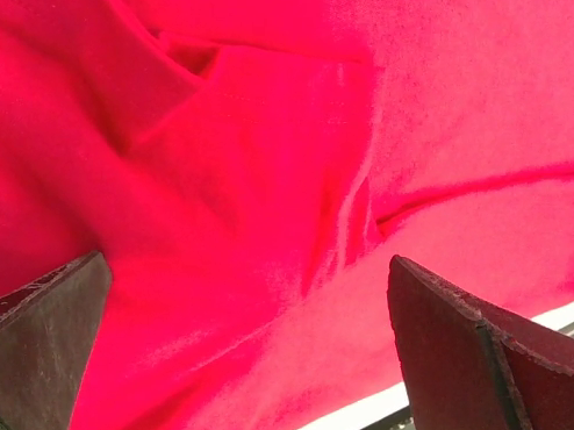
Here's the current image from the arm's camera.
> If the jaws kept going straight ahead, would they pass within 2 inches of the red cloth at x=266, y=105?
A) No B) Yes
B) Yes
> The red cloth: how far in front of the fingers, along the direction the hand points?
A) 7 inches B) 4 inches C) 2 inches
C) 2 inches
